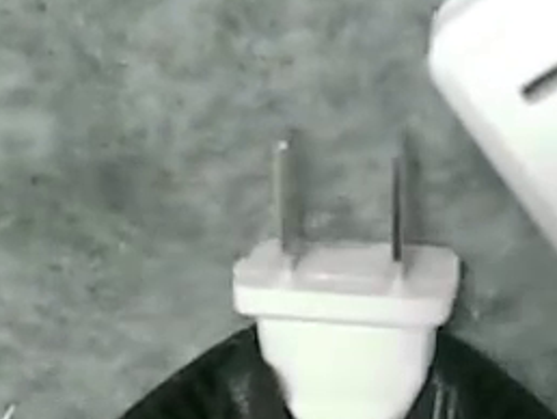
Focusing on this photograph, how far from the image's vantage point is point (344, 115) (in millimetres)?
107

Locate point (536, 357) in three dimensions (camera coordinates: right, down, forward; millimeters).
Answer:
(31, 18, 115)

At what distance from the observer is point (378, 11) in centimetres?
10.1

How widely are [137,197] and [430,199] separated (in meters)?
0.035

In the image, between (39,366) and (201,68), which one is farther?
(39,366)

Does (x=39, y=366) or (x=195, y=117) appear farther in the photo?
(x=39, y=366)

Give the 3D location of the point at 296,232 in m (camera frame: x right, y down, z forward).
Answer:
(0.002, 0.003, 0.114)

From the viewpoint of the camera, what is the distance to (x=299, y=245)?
114 mm

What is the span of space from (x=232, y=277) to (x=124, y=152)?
0.77 inches

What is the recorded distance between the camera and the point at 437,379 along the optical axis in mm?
109

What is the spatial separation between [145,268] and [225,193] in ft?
0.050

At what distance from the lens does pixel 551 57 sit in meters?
0.093

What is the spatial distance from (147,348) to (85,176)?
0.95 inches

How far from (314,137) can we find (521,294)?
30mm

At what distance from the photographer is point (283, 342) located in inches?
4.30

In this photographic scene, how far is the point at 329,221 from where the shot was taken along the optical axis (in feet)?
0.372

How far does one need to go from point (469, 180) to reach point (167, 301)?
4.1 centimetres

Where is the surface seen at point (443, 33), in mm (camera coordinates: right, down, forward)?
(16, -18, 96)

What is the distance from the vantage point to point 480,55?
9.5 cm

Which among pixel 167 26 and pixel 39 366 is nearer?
pixel 167 26

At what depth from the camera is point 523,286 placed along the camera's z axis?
0.364ft
